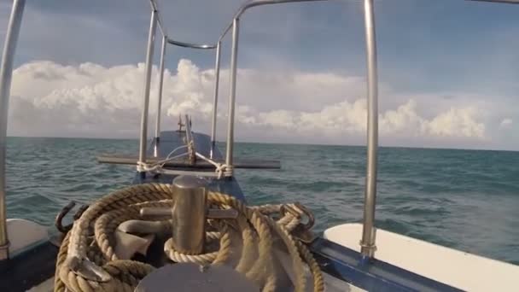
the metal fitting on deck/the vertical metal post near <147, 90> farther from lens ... The vertical metal post
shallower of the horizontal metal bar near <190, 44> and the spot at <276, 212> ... The spot at <276, 212>
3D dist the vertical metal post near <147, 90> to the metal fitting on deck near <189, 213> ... 1.25 meters
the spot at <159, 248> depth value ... 1.61 meters
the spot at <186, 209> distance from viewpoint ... 1.44 meters
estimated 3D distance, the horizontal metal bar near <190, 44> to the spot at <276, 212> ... 2.64 meters
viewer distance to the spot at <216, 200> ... 1.57 meters
